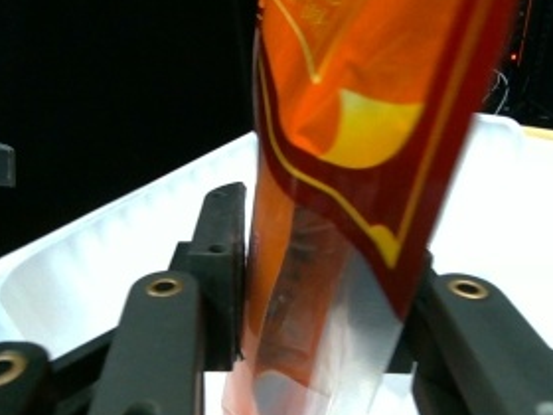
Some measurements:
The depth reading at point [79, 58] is 38 in.
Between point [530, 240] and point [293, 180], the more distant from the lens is point [530, 240].
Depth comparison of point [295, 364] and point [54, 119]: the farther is point [54, 119].
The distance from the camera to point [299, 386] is 3 in.
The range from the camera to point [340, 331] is 3 in.
